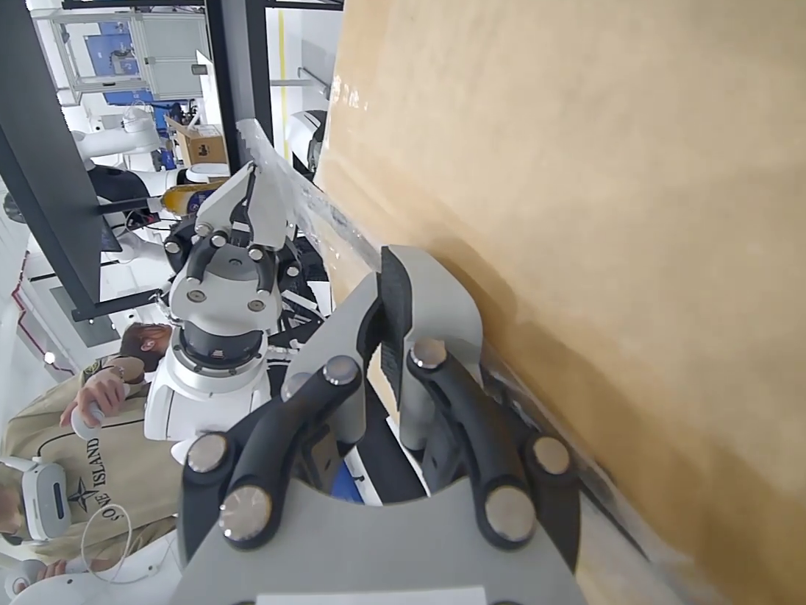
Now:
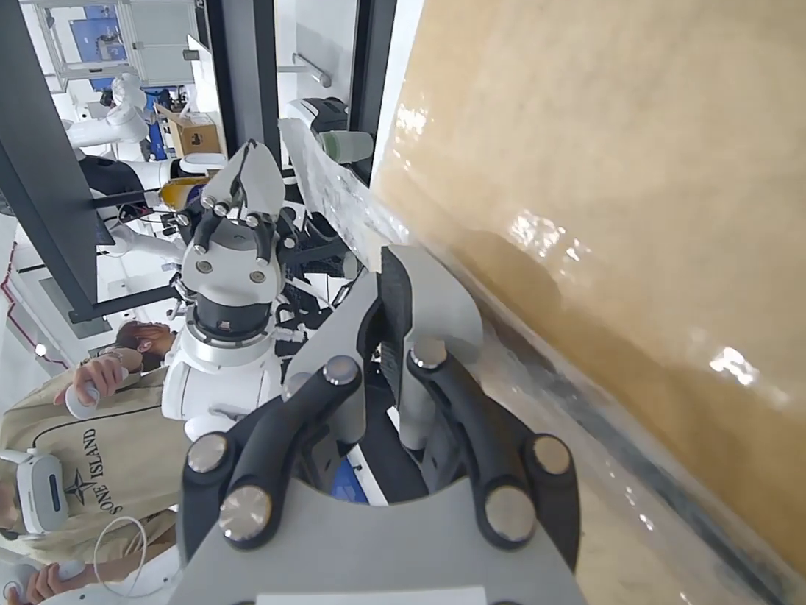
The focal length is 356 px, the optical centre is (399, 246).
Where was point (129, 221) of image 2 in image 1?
[137, 229]
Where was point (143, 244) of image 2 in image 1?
[150, 252]
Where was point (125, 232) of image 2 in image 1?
[132, 239]
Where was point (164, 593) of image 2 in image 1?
[153, 585]
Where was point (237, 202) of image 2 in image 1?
moved
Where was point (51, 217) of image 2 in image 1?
[57, 221]
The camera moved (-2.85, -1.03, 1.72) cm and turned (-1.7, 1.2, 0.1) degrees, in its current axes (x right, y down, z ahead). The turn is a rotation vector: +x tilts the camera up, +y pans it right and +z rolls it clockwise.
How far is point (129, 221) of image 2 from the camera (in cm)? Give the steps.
In image 1: (137, 229)
Lens distortion: small
Without the rotation = (137, 229) rotated by (1.7, -1.2, -0.1) degrees = (125, 219)
Disparity in x = 125 − 129 = -4 px, too small to triangulate
Depth by eye ≈ 127.0 cm
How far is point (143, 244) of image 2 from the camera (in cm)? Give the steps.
In image 1: (150, 252)
Lens distortion: small
Without the rotation = (150, 252) rotated by (1.7, -1.2, -0.1) degrees = (139, 242)
Disparity in x = 139 − 143 = -4 px, too small to triangulate
Depth by eye ≈ 131.4 cm
